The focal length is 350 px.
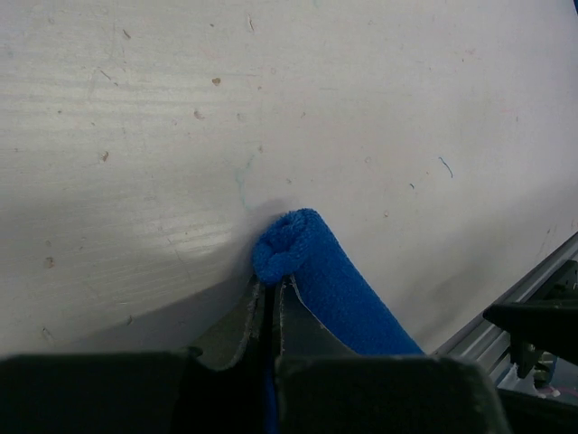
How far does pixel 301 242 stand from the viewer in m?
0.137

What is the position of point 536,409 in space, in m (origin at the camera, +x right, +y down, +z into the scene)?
(0.103, 0.081, 0.149)

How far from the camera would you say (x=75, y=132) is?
0.106 meters

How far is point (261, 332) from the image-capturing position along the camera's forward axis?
0.090 metres

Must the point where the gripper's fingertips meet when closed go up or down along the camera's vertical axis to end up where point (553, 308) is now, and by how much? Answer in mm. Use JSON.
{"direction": "down", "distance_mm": 22}

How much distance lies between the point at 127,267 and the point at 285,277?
0.183 feet

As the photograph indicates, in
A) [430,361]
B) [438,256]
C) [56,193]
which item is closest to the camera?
[430,361]

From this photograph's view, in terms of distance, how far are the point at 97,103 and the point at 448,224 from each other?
232mm

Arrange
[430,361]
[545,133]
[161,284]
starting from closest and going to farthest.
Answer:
[430,361], [161,284], [545,133]

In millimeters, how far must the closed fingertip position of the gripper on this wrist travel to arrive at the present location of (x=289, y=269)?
16

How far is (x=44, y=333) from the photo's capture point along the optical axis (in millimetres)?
106

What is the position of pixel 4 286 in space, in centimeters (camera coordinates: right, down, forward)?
(-8.2, 1.9, 9.9)

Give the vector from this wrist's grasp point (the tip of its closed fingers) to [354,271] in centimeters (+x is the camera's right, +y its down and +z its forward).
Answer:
(3.5, -0.1, 0.8)

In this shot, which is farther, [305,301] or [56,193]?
[305,301]

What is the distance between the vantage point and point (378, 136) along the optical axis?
0.199 meters

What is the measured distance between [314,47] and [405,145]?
8.5cm

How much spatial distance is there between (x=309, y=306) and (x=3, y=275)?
0.100m

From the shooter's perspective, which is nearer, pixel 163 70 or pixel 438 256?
pixel 163 70

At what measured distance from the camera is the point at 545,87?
36.4cm

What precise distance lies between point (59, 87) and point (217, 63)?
0.179 feet

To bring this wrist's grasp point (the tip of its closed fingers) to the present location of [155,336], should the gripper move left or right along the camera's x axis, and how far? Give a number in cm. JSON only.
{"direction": "left", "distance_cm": 4.2}

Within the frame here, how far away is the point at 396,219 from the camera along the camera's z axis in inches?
8.49

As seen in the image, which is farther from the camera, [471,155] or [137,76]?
[471,155]

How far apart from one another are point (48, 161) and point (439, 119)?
0.224 m

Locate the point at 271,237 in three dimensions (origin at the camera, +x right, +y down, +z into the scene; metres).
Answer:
(-0.009, 0.007, 0.143)

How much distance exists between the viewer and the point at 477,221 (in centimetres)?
28.8

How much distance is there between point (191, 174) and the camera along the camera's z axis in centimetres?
13.1
